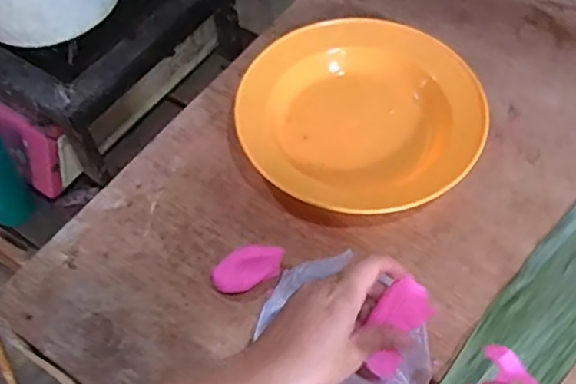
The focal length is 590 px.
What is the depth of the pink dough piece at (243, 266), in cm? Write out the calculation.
Opposite edges: (213, 285), (281, 248)
Physical size ≈ 6.4 cm
Size in the image = √((281 − 213)² + (285 − 248)²) = 77 px
Depth = focal length × physical size ÷ size in the image = 590 × 6.4 ÷ 77 = 49.0 cm
